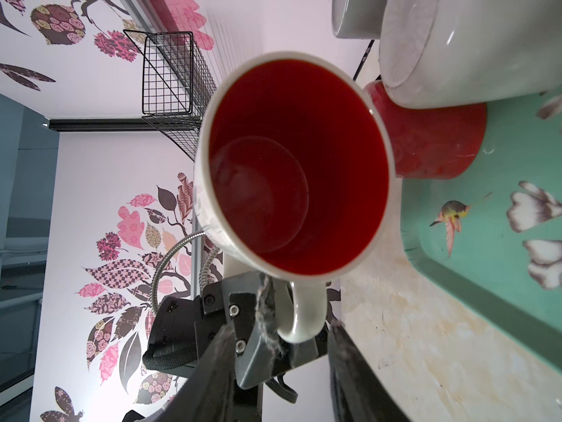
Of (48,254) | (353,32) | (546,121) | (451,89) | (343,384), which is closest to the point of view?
(343,384)

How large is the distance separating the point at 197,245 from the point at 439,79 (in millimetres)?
728

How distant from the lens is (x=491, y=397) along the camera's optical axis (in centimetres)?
19.7

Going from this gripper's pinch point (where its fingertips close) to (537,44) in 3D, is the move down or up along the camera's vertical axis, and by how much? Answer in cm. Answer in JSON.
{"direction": "up", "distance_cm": 11.4}

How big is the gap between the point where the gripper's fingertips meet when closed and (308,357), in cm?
8.1

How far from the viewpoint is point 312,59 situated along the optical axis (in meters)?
0.09

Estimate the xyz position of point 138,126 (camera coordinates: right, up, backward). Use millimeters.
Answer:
(-469, 262, -772)

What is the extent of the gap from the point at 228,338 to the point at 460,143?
0.22m

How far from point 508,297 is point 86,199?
1.01 meters

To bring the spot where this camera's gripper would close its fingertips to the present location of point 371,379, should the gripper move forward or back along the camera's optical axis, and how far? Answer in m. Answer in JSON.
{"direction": "back", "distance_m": 0.028}

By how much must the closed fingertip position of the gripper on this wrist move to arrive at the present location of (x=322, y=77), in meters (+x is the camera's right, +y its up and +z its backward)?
(0.016, 0.098, 0.003)

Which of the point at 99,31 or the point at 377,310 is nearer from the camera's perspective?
the point at 377,310

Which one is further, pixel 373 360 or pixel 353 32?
pixel 373 360

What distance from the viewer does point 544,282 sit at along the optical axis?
0.15 m

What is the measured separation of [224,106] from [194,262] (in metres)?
0.73

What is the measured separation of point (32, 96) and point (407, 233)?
0.99 meters

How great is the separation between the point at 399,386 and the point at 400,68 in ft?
1.29

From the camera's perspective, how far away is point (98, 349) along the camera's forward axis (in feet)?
2.44

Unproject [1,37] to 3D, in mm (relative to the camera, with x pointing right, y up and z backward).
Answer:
(-582, 336, -478)

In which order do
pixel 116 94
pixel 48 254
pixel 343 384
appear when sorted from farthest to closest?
1. pixel 48 254
2. pixel 116 94
3. pixel 343 384

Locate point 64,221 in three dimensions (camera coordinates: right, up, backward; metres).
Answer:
(-0.706, -0.031, -0.770)

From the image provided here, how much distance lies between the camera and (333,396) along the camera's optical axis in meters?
0.09

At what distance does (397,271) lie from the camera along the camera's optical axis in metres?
0.35

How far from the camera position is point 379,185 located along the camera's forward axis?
10.1 centimetres

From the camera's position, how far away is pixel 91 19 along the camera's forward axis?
439 mm

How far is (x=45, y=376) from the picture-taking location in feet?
2.41

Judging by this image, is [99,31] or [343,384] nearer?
[343,384]
